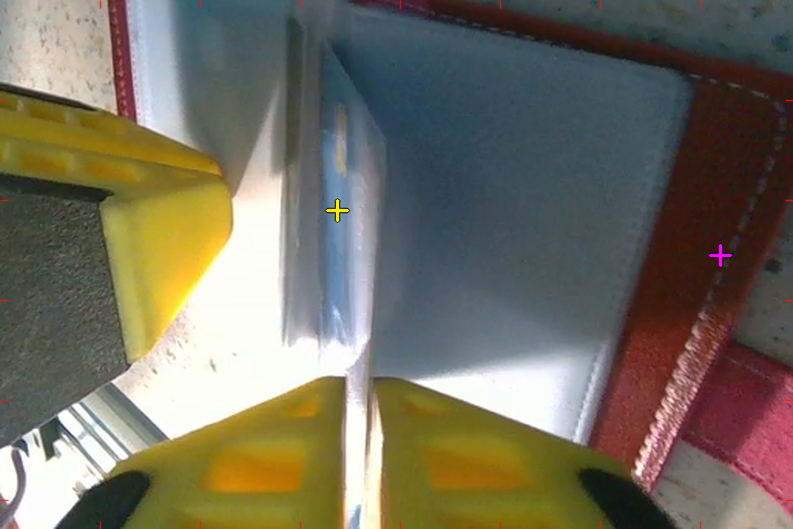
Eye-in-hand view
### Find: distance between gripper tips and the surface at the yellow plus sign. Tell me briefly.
Around 46mm, I'd say.

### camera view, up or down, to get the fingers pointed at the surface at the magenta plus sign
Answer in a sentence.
I'd say up.

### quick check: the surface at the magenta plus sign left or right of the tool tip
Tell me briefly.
Right, that's it.

